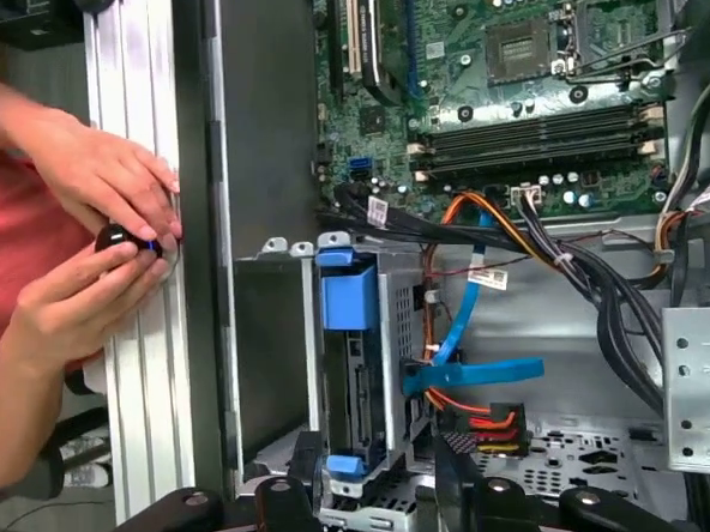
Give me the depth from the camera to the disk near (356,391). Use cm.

Roughly 23.6 cm from the viewpoint.

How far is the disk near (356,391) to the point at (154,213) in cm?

Looks like 30.6 cm.

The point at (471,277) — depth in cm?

It's 29.9 cm away.

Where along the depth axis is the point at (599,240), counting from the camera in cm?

That's 32.5 cm.

